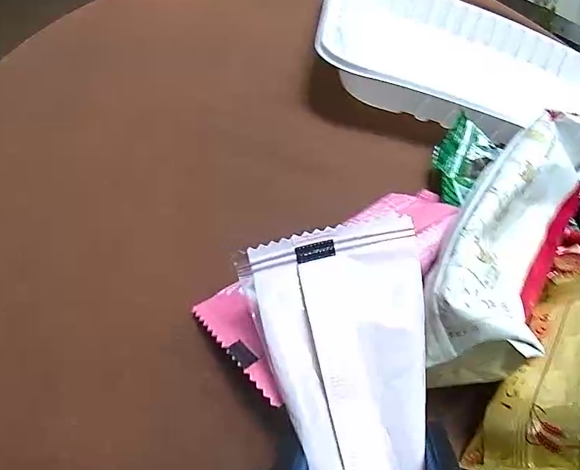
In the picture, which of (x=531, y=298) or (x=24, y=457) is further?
(x=531, y=298)

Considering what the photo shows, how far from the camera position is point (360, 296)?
4.17 inches

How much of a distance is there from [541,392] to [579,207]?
12.4 cm

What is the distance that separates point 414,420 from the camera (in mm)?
97

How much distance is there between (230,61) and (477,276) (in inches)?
7.97

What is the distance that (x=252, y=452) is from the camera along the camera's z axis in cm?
12.3

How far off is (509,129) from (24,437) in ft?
0.850

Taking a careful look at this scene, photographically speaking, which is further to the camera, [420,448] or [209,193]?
[209,193]

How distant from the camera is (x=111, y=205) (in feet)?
0.589

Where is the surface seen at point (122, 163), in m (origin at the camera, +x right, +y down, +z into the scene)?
(-0.076, -0.034, 0.196)

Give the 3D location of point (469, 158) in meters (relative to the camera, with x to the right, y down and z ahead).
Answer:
(0.084, -0.039, 0.206)

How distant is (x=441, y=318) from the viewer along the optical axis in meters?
0.123

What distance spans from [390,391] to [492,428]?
0.047m

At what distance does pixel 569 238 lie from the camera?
18.5cm

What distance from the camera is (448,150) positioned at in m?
0.214

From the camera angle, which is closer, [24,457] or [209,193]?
[24,457]

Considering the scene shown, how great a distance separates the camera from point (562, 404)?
0.104 meters
